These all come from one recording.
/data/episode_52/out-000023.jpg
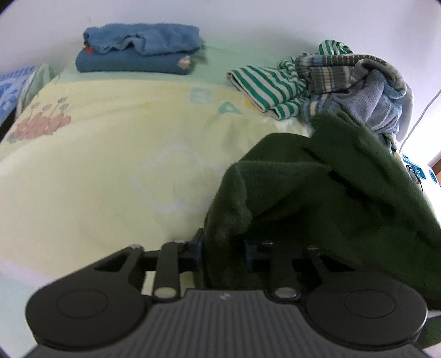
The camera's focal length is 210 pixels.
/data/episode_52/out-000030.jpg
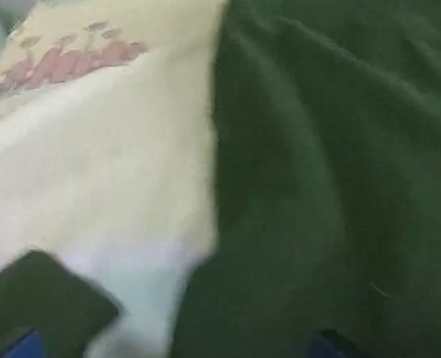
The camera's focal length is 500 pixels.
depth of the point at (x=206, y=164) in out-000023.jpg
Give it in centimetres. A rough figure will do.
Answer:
22 cm
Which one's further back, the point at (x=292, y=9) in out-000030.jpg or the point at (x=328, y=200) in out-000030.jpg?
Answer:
the point at (x=292, y=9) in out-000030.jpg
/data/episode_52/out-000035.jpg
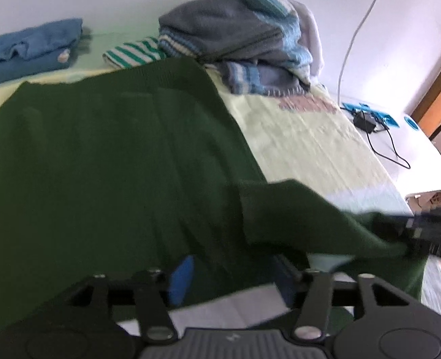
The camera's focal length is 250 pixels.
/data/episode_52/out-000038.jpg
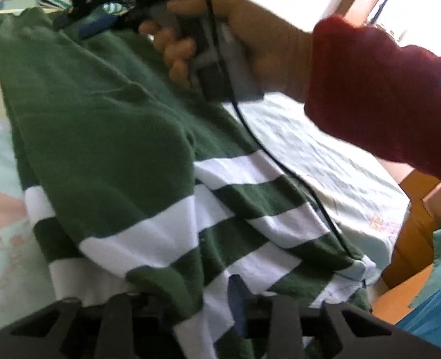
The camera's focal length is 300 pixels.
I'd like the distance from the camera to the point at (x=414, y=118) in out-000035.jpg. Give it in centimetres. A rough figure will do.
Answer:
107 cm
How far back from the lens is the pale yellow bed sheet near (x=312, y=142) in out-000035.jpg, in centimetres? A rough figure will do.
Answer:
35 cm
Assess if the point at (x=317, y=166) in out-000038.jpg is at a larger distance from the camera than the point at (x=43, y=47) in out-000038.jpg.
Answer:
yep
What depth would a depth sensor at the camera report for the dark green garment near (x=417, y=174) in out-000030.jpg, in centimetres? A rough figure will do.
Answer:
25 cm
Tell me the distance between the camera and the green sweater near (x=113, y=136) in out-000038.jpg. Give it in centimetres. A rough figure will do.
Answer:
20 cm
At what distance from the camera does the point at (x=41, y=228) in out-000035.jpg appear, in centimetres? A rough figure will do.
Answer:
18 cm
